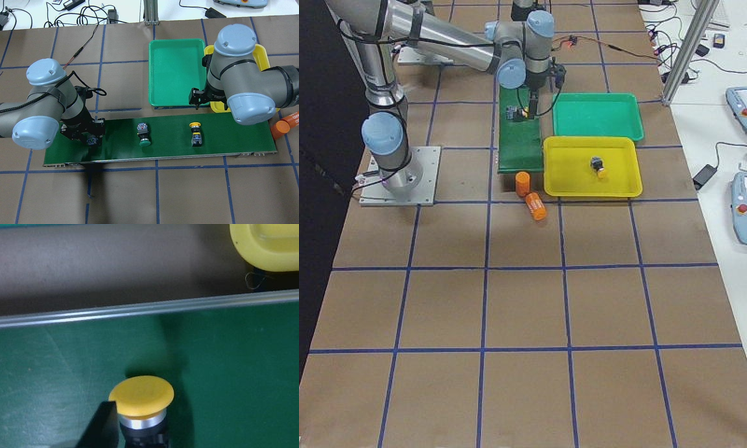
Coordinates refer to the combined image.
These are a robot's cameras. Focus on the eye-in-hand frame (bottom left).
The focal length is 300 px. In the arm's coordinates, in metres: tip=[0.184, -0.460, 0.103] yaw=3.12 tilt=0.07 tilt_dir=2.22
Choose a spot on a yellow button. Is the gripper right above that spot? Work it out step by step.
Yellow button: pixel (141, 396)
Where the gripper would land: (200, 374)
Offset right in the picture ≈ -0.039 m
Offset up in the picture ≈ -0.010 m
Picture right, in the arm's axes = (cos(yaw), sin(yaw)) = (cos(3.12), sin(3.12)) = (-1.000, 0.022)
Picture up, in the arm's axes = (-sin(yaw), cos(yaw)) = (-0.022, -1.000)
Move = offset right × picture right + offset up × picture up = -0.039 × (-1.000, 0.022) + (-0.010) × (-0.022, -1.000) = (0.039, 0.009) m
Goal = tip + move = (0.184, -0.460) + (0.039, 0.009) = (0.223, -0.451) m
Distance to move = √(0.039² + 0.009²) = 0.040 m
Lined up (within 0.02 m)? 0.040 ≥ 0.02, so no
